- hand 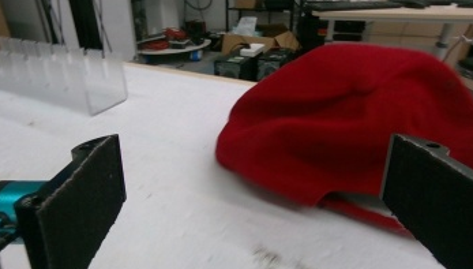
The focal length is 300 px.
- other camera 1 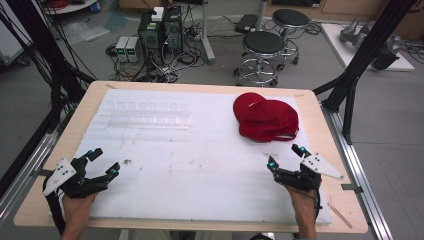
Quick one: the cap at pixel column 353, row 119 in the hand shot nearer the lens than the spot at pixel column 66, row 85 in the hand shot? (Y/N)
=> Y
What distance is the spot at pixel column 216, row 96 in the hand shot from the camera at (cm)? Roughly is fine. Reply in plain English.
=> Measured from the camera, the spot at pixel column 216, row 96 in the hand shot is 43 cm away.
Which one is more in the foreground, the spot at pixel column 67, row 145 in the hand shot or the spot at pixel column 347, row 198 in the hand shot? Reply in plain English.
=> The spot at pixel column 67, row 145 in the hand shot and the spot at pixel column 347, row 198 in the hand shot differ in depth, and the closer of them is the spot at pixel column 347, row 198 in the hand shot.
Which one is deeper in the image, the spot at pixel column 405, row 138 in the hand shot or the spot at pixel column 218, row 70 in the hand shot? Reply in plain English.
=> Looking at the spot at pixel column 218, row 70 in the hand shot and the spot at pixel column 405, row 138 in the hand shot, the one further back is the spot at pixel column 218, row 70 in the hand shot.
